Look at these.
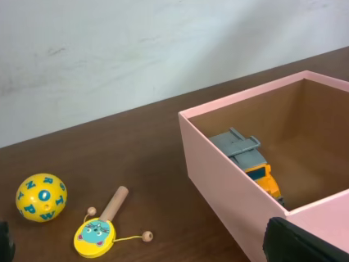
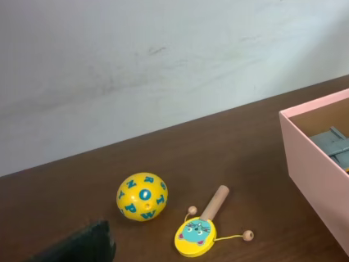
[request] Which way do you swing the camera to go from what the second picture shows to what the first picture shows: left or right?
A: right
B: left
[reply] A
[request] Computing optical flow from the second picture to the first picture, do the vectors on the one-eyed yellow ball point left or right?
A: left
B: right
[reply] A
